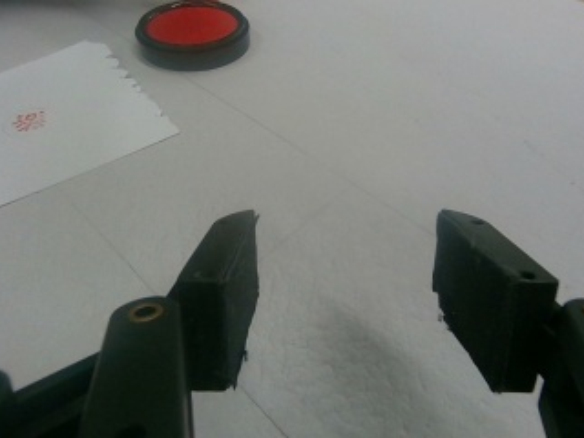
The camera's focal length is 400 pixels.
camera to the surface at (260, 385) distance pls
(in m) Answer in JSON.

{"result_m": 0.121}

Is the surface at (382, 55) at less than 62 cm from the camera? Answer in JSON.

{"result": true}

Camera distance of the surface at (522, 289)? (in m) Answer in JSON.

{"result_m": 0.064}

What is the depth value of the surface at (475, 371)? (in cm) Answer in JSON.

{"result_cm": 12.3}

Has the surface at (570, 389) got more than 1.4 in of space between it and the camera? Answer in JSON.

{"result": true}

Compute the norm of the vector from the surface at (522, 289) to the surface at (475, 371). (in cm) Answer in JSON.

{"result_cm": 7.2}

